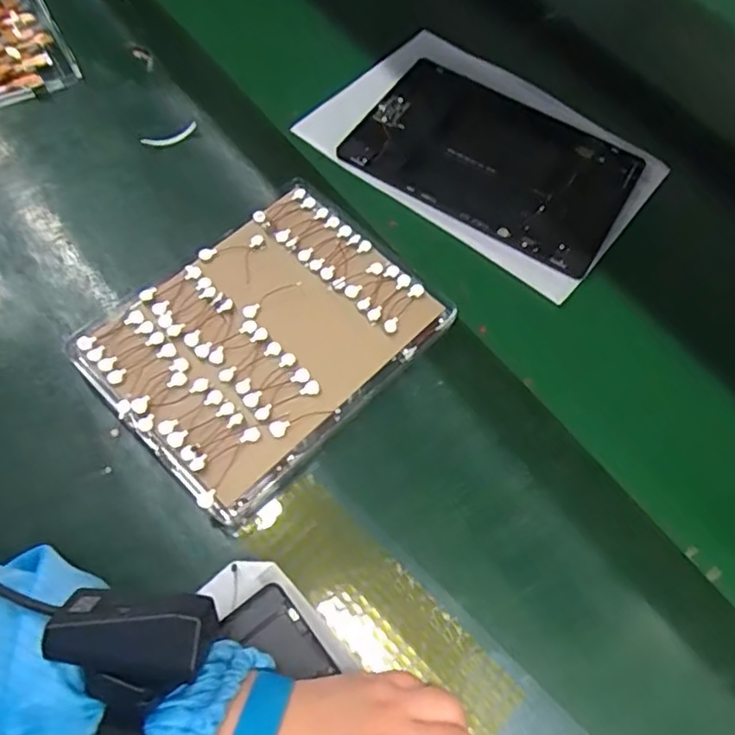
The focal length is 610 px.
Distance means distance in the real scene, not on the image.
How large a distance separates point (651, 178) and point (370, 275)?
11.27 inches

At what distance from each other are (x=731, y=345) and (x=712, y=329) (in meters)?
0.04

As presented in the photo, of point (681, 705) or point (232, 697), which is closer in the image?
point (232, 697)

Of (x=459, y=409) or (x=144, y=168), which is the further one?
(x=144, y=168)

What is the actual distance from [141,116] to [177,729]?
0.47m

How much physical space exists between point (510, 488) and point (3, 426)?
0.34 metres

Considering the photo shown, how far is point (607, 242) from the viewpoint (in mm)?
502

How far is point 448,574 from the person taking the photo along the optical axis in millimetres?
375

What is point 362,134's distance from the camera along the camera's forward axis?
540 mm

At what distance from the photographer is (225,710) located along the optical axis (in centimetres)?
28.0

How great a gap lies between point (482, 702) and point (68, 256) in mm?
421

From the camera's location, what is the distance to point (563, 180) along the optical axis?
53.0 centimetres

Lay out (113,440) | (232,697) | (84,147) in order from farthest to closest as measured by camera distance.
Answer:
(84,147)
(113,440)
(232,697)

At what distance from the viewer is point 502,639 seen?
0.36 m

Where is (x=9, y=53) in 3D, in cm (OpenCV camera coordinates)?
(-32.0, -28.1, 56.1)

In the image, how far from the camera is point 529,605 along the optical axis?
364 mm

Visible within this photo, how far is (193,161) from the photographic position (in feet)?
1.79

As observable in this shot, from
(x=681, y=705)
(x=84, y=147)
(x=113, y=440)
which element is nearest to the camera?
(x=681, y=705)

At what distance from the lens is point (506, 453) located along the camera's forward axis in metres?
0.41

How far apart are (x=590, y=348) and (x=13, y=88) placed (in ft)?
1.75

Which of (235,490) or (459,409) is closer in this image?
(235,490)

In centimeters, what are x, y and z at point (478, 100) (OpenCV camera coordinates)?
(9.9, -23.9, 54.8)

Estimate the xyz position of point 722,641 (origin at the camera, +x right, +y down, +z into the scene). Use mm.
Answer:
(210, 162, 350)
